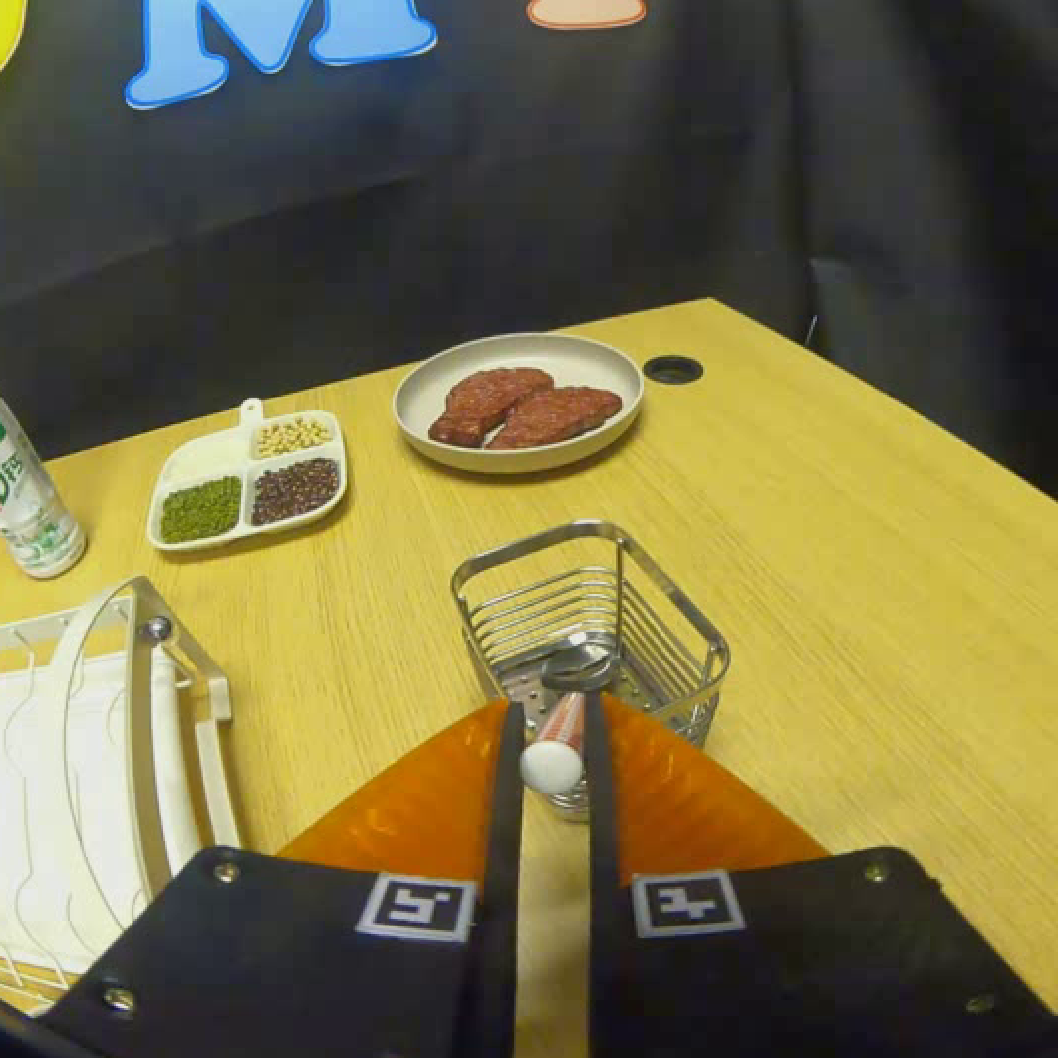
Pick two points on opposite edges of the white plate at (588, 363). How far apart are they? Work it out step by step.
Real span ≈ 19.4 cm
Edge pixels: (393, 403), (640, 403)
Apparent span = 640 − 393 = 247 px
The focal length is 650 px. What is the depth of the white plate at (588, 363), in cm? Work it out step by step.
Distance = focal length × real span ÷ apparent span = 650 × 19.4 ÷ 247 = 51.1 cm
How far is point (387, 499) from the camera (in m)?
0.43
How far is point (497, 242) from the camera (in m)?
0.76
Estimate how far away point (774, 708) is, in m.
0.26
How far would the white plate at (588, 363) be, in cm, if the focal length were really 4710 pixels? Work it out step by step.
Distance = focal length × real span ÷ apparent span = 4710 × 19.4 ÷ 247 = 369.9 cm
